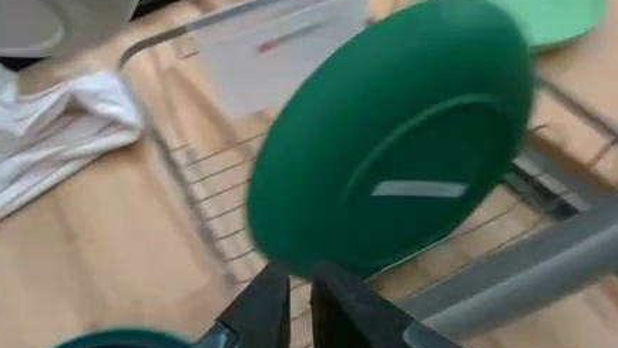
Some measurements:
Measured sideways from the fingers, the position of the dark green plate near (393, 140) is 7.3 cm to the right.
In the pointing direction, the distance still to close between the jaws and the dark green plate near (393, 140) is 18.4 cm.
